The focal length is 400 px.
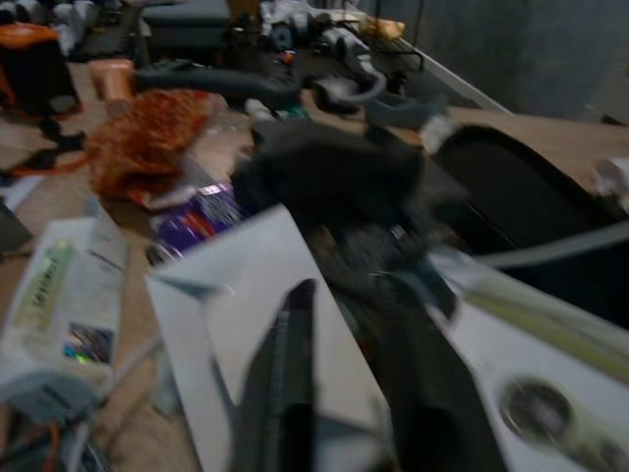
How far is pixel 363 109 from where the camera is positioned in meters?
0.503

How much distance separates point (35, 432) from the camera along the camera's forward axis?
18.1cm

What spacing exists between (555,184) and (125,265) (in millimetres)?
284

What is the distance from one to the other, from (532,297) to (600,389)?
46 mm

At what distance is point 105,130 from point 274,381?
1.122 feet

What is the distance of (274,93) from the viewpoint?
18.19 inches

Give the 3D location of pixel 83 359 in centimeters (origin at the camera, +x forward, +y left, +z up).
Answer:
(20.6, 11.7, -6.5)

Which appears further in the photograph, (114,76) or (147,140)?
(114,76)

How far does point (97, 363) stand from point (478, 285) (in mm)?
197

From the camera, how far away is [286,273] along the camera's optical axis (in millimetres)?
141

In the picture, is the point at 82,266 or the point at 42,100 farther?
the point at 42,100

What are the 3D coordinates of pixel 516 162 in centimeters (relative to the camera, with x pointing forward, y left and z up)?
(26.4, -13.3, 4.5)

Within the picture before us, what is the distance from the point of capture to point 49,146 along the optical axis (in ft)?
1.310

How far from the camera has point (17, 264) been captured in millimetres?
265

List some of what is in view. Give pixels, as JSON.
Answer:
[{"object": "white folded box", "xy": [246, 324]}]

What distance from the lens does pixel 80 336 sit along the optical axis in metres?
0.212

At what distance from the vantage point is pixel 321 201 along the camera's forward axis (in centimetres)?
20.1

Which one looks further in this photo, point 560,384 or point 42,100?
point 42,100
